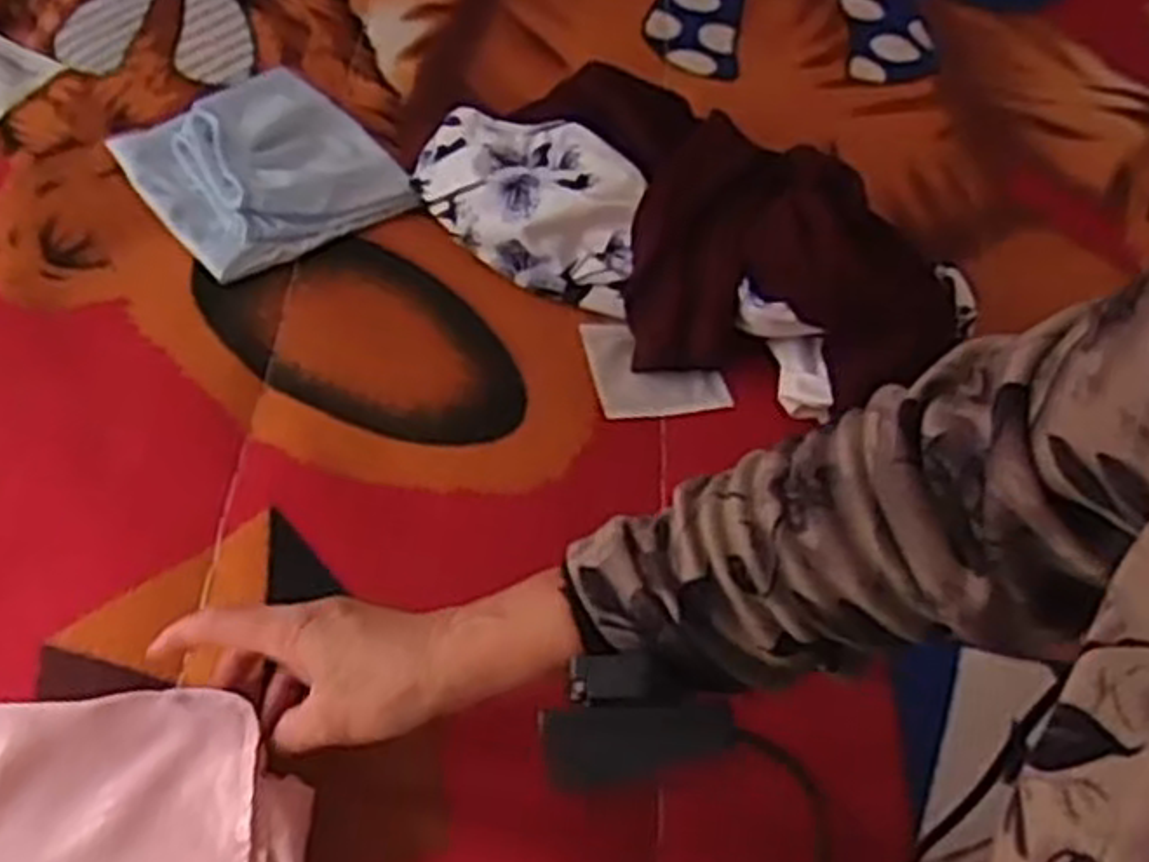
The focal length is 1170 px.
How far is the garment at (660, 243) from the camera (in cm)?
73.7
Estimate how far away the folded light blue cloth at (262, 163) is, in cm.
76.4
